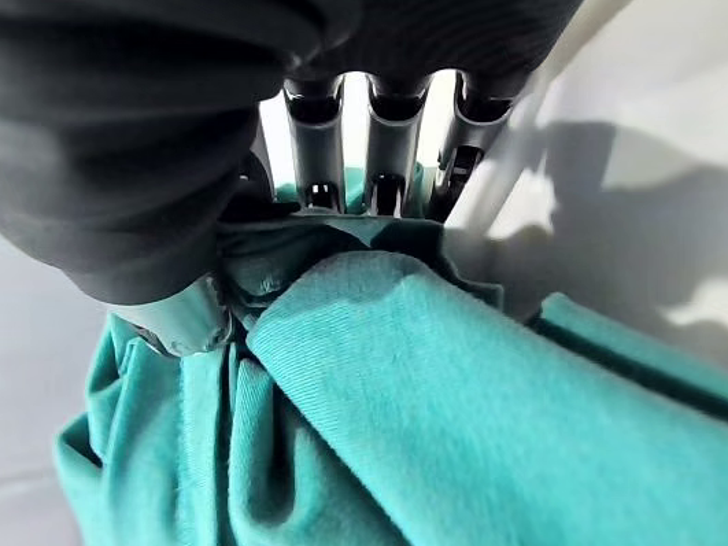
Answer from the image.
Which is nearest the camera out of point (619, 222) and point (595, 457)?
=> point (595, 457)
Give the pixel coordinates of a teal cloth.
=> (458, 431)
